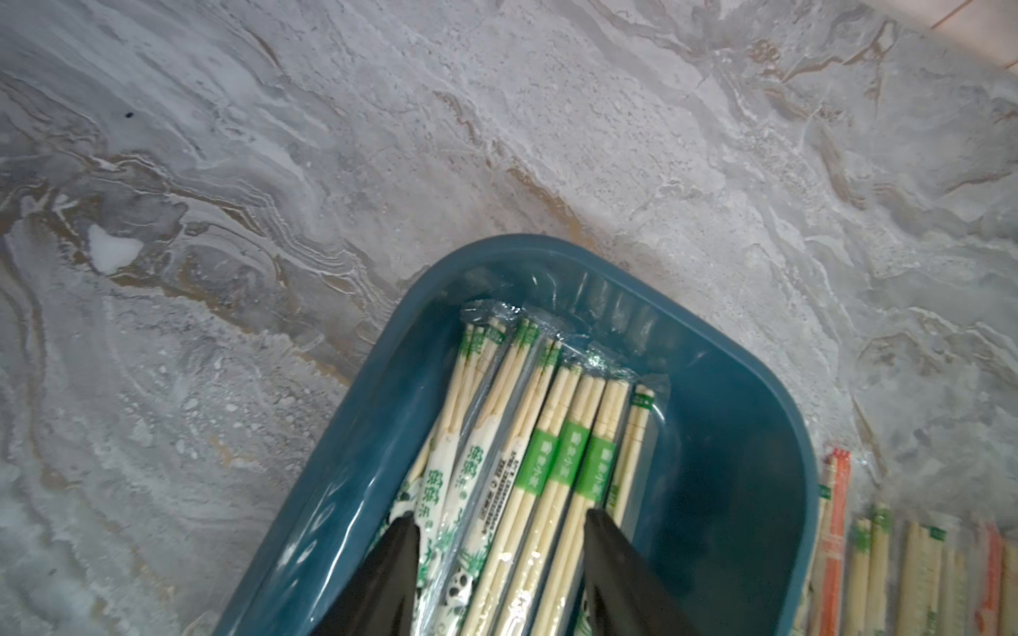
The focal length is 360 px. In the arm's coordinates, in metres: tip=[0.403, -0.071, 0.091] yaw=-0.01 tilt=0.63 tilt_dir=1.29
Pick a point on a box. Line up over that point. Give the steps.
Box: pixel (733, 417)
Spot straight below the gripper: (471, 464)
Error right in the picture ≈ 0.106 m
Error up in the picture ≈ 0.021 m
Picture right, in the arm's axes = (cos(yaw), sin(yaw)) = (cos(-0.01), sin(-0.01)) = (1.000, -0.010)
Picture up, in the arm's axes = (-sin(yaw), cos(yaw)) = (0.010, 1.000)
Move = error right * picture right + error up * picture up = 0.106 * (1.000, -0.010) + 0.021 * (0.010, 1.000) = (0.106, 0.020) m
Target = tip + move = (0.403, -0.071) + (0.106, 0.020) = (0.509, -0.051) m
Length of the move = sqrt(0.106^2 + 0.020^2) = 0.108 m
Lined up before moving (within 0.02 m)? 0.108 >= 0.02, so no
